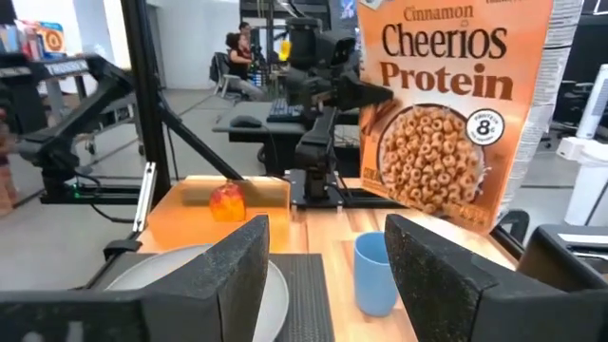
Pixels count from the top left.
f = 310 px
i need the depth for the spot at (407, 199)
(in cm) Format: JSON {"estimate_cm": 44}
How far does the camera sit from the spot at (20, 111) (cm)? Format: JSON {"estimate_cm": 293}
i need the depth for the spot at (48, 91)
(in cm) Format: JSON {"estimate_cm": 220}
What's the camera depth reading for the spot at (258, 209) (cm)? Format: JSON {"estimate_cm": 71}
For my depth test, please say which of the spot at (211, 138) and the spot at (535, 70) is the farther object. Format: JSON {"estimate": "spot at (211, 138)"}
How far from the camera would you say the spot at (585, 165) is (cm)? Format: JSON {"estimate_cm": 220}
